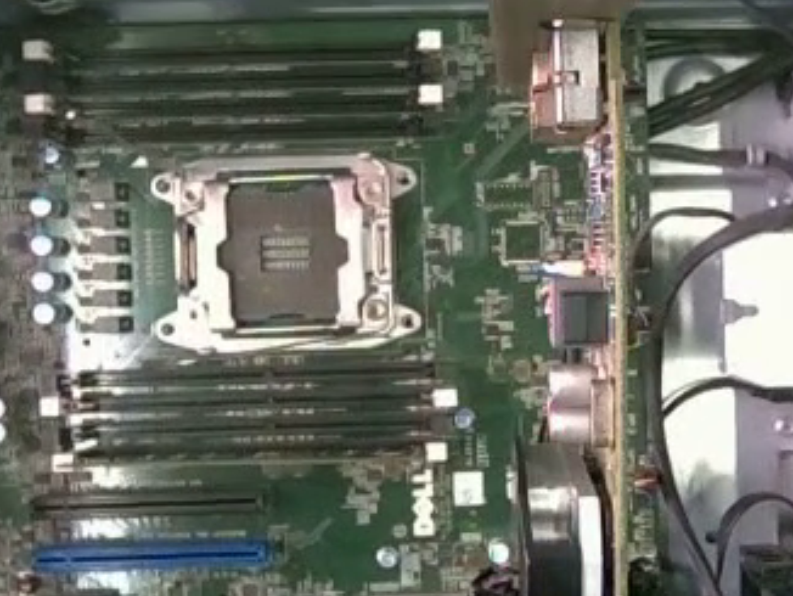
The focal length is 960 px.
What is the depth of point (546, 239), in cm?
37.9
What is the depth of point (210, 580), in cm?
37.6
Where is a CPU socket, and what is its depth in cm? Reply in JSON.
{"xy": [280, 234], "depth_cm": 37.2}
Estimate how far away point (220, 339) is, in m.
0.372
